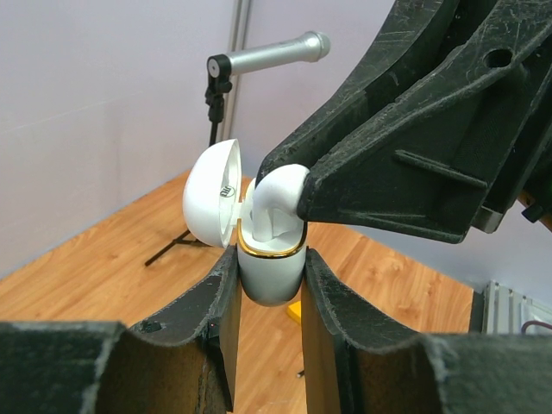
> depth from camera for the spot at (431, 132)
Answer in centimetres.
11.8
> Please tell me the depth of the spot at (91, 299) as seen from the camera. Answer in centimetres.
58.8
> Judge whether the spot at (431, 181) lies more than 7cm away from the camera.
yep
